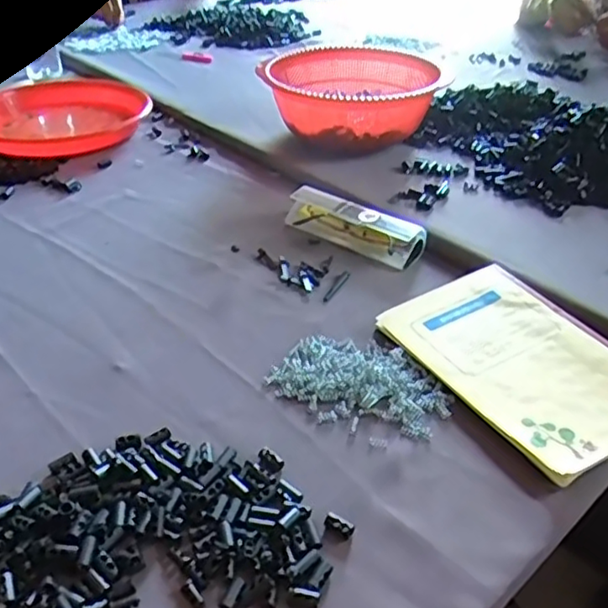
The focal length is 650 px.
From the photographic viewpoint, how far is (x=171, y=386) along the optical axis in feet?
1.694

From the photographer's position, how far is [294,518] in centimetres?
40.4

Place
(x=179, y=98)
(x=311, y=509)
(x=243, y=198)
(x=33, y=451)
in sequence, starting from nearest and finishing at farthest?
(x=311, y=509) → (x=33, y=451) → (x=243, y=198) → (x=179, y=98)

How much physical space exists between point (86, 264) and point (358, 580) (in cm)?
43.2

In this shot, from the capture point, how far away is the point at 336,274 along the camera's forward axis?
65.1cm

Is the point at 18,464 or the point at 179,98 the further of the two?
the point at 179,98

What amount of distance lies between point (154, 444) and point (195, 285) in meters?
0.212

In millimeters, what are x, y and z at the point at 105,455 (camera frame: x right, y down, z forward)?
(-139, 106, 450)

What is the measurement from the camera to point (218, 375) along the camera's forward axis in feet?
1.731

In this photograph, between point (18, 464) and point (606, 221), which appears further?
point (606, 221)

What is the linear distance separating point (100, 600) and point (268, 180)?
568 mm

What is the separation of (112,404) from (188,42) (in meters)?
1.057

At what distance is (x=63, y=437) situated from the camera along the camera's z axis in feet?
1.543

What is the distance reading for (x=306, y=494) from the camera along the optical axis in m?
0.423

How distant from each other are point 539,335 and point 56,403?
0.398 meters

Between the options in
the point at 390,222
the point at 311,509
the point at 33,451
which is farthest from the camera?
the point at 390,222

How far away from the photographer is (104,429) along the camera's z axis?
18.68 inches

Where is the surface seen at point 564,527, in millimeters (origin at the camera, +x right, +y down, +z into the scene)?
(167, 143, 413)

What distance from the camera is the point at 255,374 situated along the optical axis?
0.526m

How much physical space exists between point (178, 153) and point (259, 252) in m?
0.303

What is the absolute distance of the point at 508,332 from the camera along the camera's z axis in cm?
55.2

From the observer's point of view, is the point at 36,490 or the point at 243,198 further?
the point at 243,198

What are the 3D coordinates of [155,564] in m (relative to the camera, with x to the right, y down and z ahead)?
(-0.087, 0.154, 0.381)
